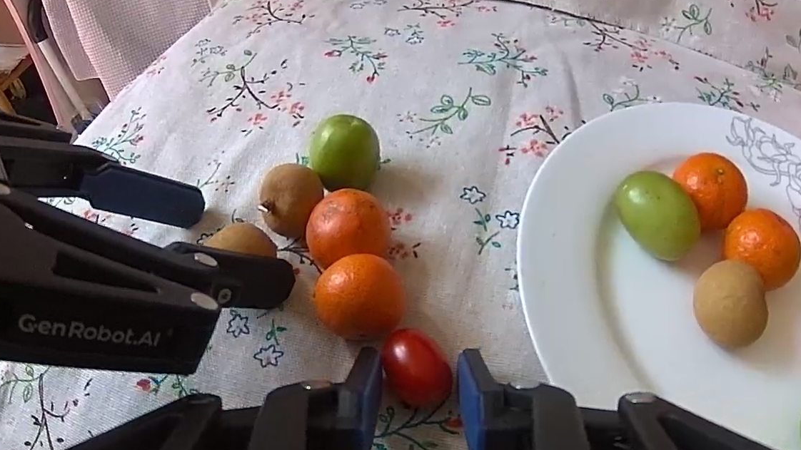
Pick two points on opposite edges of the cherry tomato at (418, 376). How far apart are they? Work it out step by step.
Physical size ≈ 2.6 cm
Edge pixels: (410, 328), (424, 408)
Size in the image = sqrt((424 - 410)^2 + (408 - 328)^2) = 81 px
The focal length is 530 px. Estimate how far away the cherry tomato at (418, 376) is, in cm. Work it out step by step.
Depth = focal length * physical size / size in the image = 530 * 2.6 / 81 = 17.0 cm
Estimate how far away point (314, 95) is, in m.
0.28
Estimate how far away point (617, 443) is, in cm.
8.4
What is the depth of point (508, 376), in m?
0.17
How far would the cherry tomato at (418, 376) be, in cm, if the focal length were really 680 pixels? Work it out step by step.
Depth = focal length * physical size / size in the image = 680 * 2.6 / 81 = 21.8 cm
